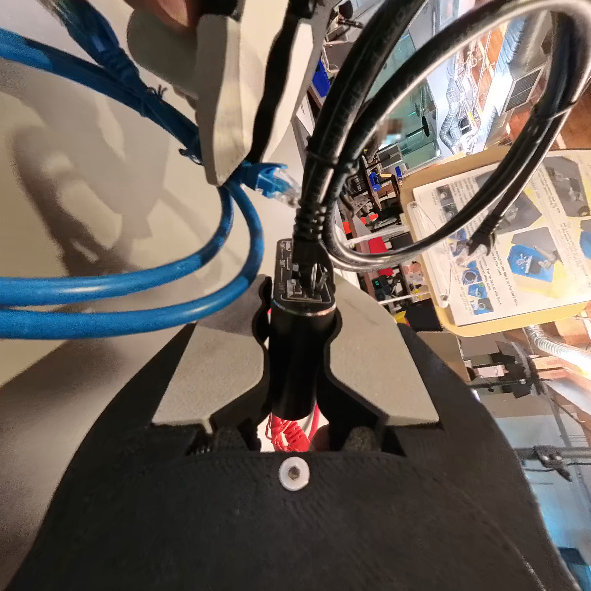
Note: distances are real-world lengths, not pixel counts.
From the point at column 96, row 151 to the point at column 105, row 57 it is 51 mm.
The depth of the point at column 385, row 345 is 84 mm.
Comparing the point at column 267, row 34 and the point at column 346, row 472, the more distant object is the point at column 267, row 34.
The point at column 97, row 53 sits 112 mm from the camera.
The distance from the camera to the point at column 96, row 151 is 148 mm.
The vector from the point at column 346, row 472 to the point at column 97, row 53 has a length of 178 mm.
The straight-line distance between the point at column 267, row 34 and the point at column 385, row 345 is 127 mm.
